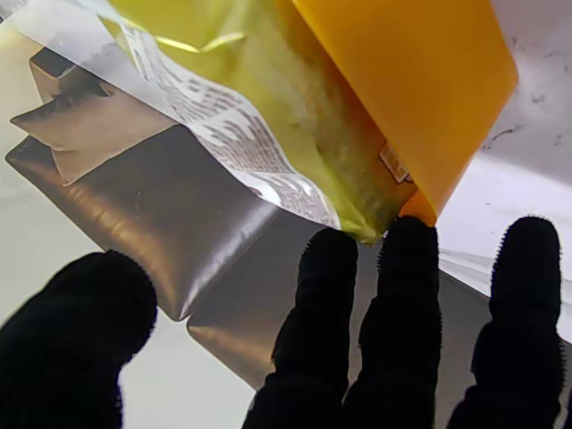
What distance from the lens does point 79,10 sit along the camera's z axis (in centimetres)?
46.2

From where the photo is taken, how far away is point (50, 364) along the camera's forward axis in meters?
0.07

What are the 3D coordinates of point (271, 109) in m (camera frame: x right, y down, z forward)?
(-0.002, -0.023, 0.098)

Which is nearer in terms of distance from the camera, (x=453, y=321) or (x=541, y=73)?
(x=541, y=73)

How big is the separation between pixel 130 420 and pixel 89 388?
392mm

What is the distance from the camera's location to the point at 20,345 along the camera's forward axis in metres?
0.07

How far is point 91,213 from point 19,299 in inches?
4.58

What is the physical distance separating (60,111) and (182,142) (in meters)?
0.21

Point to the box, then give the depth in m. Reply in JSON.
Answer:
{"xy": [414, 61], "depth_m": 0.105}

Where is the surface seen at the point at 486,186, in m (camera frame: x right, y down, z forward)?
(0.103, -0.015, 0.209)

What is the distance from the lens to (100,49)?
534mm

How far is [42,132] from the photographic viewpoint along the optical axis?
667 millimetres

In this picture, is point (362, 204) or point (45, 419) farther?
point (362, 204)

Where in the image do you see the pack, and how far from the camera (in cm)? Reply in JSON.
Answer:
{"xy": [223, 100], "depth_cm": 10.3}

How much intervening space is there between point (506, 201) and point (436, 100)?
0.12 metres

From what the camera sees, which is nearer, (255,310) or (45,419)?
(45,419)

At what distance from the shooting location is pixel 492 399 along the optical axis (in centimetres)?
8.3

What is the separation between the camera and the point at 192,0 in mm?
89

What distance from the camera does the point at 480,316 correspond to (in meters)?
0.35
